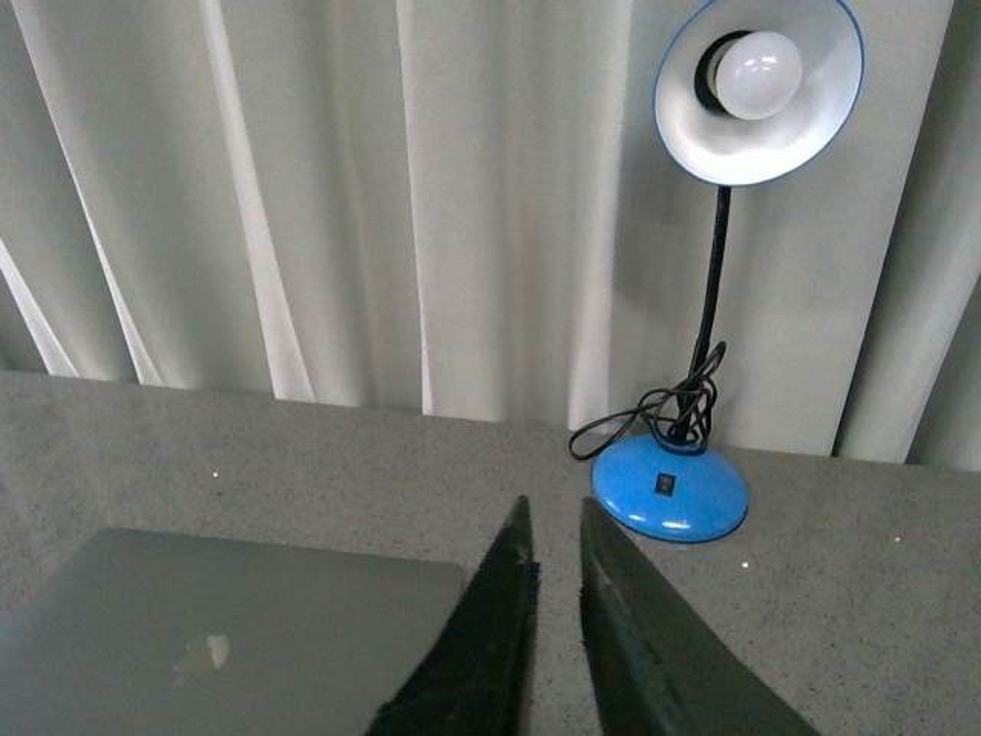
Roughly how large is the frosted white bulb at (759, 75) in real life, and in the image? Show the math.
Physical size ≈ 4.7 cm
Opposite edges: (716, 75), (800, 75)
Apparent size = 800 − 716 = 84 px
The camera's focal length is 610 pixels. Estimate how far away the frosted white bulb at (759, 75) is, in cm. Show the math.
Depth = focal length × physical size / apparent size = 610 × 4.7 / 84 = 34.1 cm
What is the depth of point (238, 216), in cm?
60.5
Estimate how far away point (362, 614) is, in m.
0.43
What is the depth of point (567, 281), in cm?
59.6
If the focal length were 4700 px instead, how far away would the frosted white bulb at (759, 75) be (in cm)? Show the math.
Depth = focal length × physical size / apparent size = 4700 × 4.7 / 84 = 263.0 cm
